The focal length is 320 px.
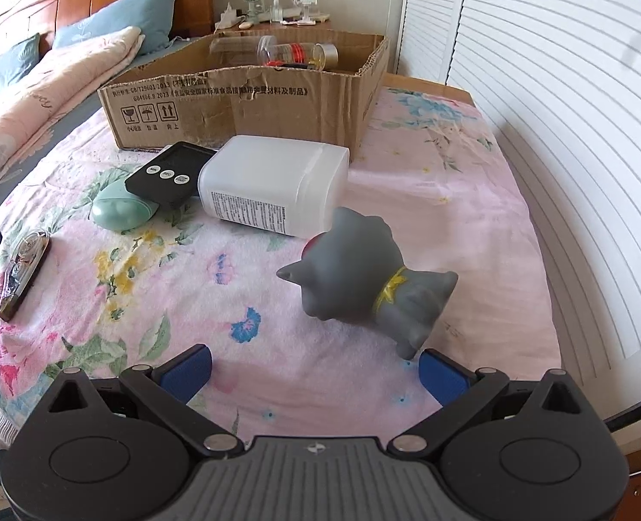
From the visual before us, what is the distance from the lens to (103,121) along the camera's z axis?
347 mm

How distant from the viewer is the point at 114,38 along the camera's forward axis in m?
0.767

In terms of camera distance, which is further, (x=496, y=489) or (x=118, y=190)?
(x=118, y=190)

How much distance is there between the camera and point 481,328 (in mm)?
158

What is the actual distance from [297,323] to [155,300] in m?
0.085

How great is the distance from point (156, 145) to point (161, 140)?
1.1 cm

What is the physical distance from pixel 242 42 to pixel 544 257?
513mm

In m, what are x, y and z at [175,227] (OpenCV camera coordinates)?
(-0.101, -0.024, 0.207)

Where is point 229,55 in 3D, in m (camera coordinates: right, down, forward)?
(-0.127, -0.295, 0.377)

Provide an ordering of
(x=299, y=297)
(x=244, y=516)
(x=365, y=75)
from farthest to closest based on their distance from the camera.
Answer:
(x=365, y=75) > (x=299, y=297) > (x=244, y=516)

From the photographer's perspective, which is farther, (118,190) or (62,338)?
(118,190)

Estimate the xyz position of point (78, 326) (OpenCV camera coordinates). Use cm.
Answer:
(-14.8, 3.9, 15.3)

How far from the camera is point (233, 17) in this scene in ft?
3.358

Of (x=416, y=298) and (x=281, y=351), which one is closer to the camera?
(x=416, y=298)

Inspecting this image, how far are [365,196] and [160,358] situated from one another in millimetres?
171

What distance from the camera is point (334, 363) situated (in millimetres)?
149

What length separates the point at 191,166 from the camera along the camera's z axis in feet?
0.702

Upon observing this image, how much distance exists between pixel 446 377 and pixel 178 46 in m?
1.342

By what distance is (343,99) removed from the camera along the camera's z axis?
0.203 meters

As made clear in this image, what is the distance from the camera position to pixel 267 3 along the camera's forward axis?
106.9 centimetres

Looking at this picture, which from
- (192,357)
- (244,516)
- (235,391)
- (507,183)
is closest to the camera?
(244,516)

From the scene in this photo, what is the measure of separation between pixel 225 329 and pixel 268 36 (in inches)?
15.57

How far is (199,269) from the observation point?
185 millimetres
